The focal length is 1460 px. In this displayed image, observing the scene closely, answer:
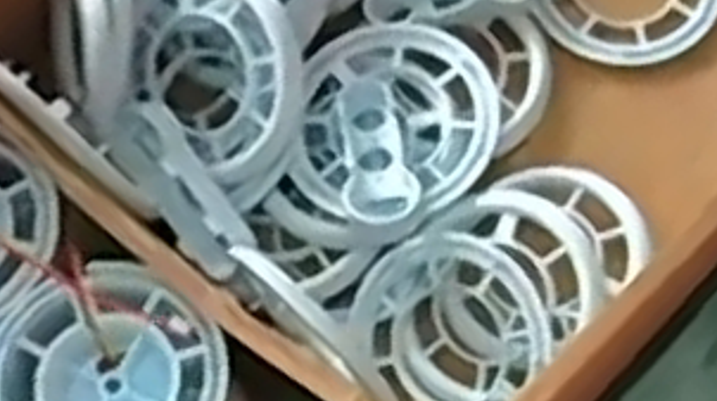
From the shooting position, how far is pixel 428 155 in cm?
39.5

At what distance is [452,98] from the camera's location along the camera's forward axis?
39.6 centimetres

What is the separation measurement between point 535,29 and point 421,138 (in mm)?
50

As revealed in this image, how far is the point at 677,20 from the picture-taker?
41.7 centimetres

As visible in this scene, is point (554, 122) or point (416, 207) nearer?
point (416, 207)

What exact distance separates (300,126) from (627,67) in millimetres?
96

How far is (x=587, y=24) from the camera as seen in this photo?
417 mm

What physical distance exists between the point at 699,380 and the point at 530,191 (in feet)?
0.223

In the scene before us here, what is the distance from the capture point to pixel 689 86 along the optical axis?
412mm

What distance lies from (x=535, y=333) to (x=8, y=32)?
16.9cm

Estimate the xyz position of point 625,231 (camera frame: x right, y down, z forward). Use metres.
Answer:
(0.070, 0.008, 0.380)

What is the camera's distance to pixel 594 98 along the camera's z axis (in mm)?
415

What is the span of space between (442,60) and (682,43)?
7.1 cm

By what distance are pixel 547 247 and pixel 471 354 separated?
3.4 cm

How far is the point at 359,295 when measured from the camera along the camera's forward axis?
38.4 centimetres

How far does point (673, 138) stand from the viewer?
0.409 m

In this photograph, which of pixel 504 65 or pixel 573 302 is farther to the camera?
pixel 504 65

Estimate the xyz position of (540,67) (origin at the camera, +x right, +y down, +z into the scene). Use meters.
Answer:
(0.051, -0.037, 0.411)

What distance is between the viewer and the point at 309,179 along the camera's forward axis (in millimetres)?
388

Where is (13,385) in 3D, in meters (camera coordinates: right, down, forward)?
(-0.080, 0.043, 0.351)

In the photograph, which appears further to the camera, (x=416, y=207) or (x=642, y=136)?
(x=642, y=136)
